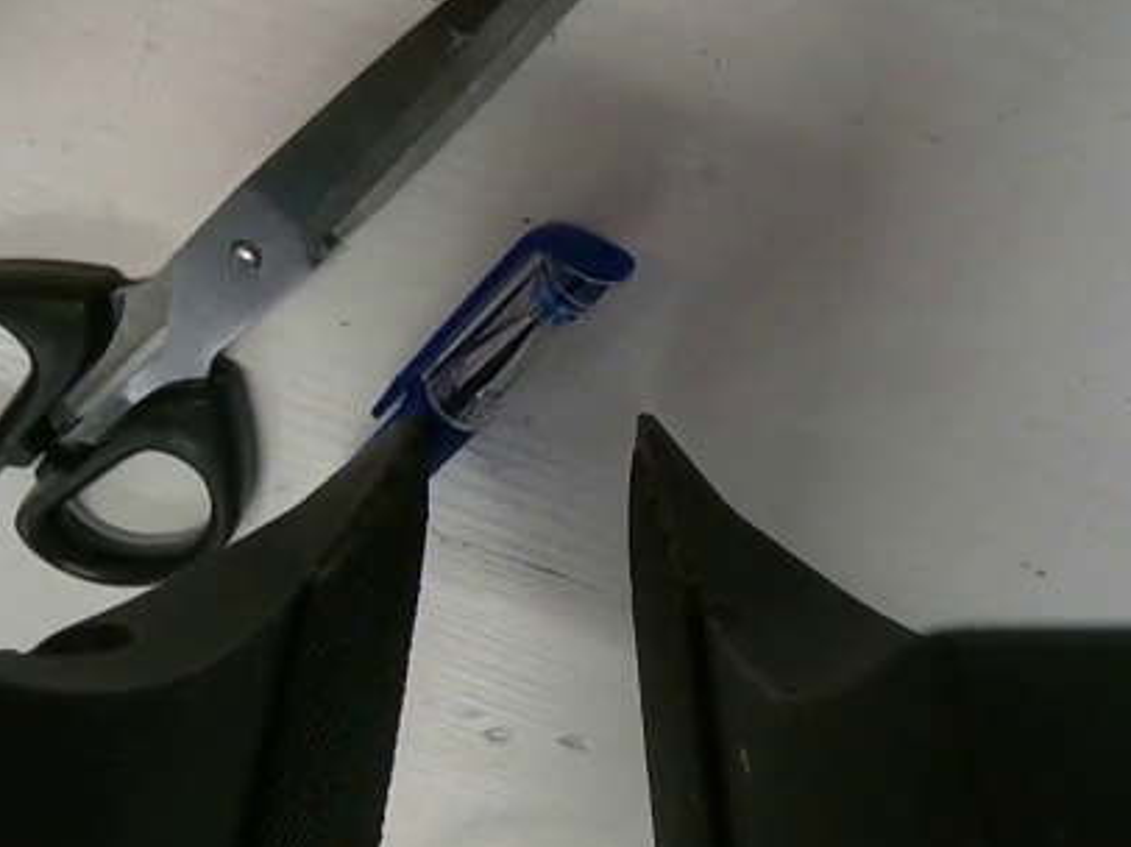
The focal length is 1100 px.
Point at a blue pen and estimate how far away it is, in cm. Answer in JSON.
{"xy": [558, 268], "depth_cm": 13.6}
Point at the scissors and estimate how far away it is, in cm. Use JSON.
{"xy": [132, 374], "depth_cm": 16.3}
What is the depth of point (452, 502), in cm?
17.2
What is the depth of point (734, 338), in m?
0.139
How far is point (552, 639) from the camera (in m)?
0.189
